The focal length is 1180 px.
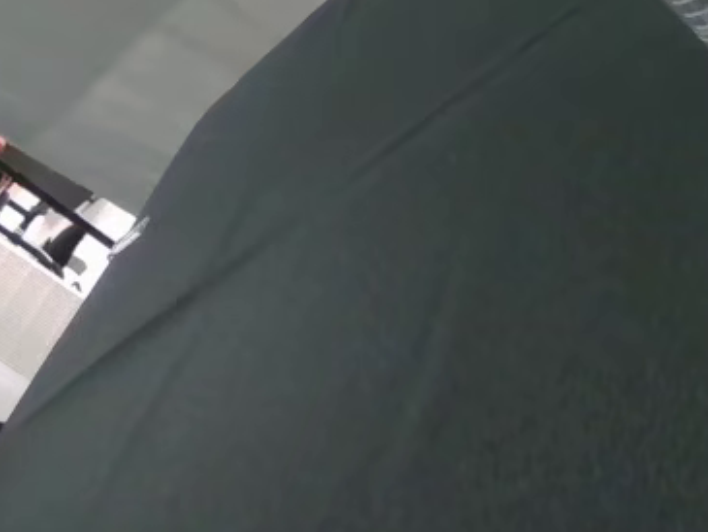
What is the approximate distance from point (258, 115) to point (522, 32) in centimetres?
35.0

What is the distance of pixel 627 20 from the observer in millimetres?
405

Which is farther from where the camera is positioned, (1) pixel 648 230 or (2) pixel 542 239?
(2) pixel 542 239

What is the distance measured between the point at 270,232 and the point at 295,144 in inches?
3.64

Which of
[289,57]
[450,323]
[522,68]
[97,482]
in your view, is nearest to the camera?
[450,323]

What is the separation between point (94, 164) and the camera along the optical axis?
255.1 centimetres

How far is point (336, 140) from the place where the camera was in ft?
1.991

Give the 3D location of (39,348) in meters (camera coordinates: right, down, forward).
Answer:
(-0.726, 0.190, 2.863)

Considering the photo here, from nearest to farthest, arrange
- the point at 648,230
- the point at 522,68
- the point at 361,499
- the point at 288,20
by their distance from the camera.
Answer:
the point at 648,230 → the point at 361,499 → the point at 522,68 → the point at 288,20

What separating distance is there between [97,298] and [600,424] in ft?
2.004

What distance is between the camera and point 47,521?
573mm

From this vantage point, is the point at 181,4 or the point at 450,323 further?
the point at 181,4

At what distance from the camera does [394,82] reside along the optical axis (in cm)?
59.4

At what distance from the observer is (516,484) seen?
27.9 cm

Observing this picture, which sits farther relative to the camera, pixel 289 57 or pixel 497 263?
pixel 289 57

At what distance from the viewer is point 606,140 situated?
1.173 ft

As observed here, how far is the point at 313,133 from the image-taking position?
25.98 inches

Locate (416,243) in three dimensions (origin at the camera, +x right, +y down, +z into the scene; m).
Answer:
(0.022, -0.008, 0.429)

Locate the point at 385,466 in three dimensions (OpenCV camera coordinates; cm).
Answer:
(0.9, 5.7, 33.8)

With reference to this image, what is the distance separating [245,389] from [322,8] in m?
0.470

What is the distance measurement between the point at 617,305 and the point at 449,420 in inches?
2.38

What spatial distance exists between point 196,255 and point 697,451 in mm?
480

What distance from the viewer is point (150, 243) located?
81.9 cm
